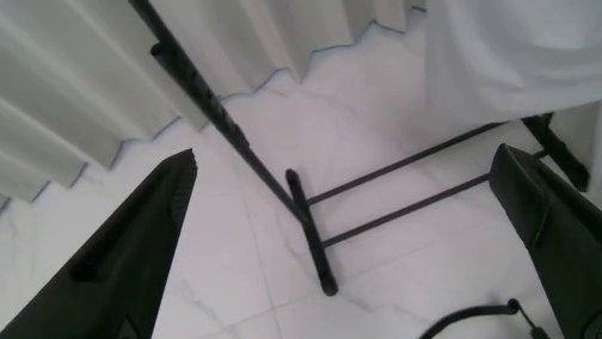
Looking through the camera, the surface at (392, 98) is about one hundred twenty-six centimetres away.
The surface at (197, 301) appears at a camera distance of one hundred fourteen centimetres.
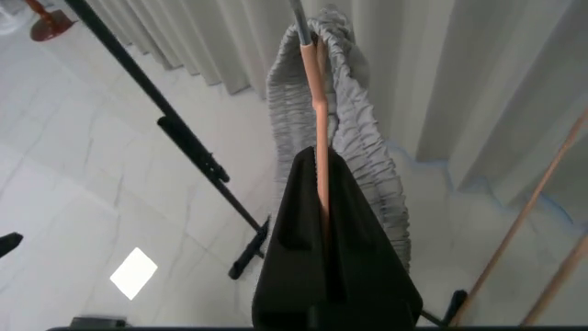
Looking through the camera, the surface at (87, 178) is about one hundred fifty-five centimetres away.
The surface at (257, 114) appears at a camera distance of one hundred fifty-four centimetres.
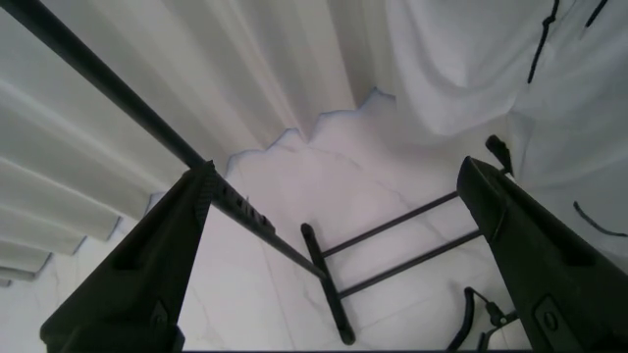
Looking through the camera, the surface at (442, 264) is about ninety-six centimetres away.
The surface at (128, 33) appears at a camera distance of eighty-two centimetres.
